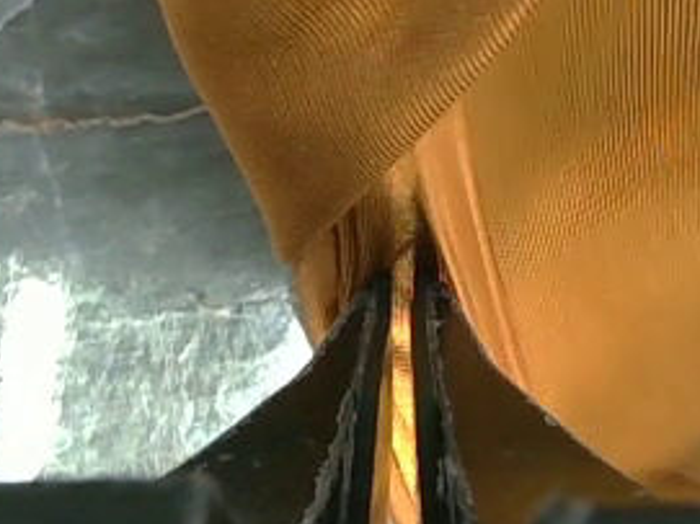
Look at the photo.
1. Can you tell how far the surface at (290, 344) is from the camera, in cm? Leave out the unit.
15.5
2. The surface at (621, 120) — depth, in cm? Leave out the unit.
14.5
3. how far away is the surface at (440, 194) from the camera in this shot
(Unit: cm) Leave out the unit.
14.3
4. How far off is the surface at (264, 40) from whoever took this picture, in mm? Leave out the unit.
111
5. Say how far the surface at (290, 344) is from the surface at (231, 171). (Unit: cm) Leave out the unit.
3.5
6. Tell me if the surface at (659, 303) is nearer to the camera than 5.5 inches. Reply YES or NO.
NO
